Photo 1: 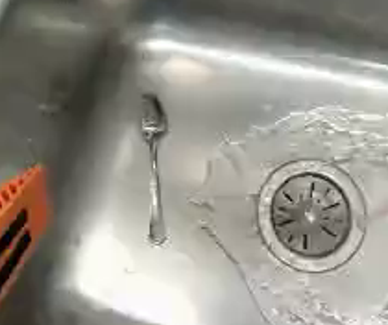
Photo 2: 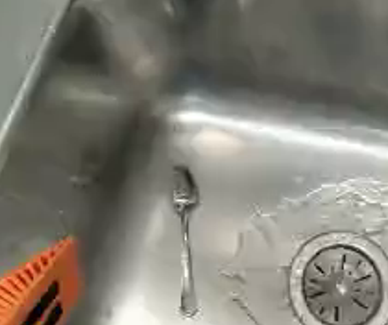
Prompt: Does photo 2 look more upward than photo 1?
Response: yes

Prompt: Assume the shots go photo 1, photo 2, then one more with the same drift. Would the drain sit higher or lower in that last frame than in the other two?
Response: lower

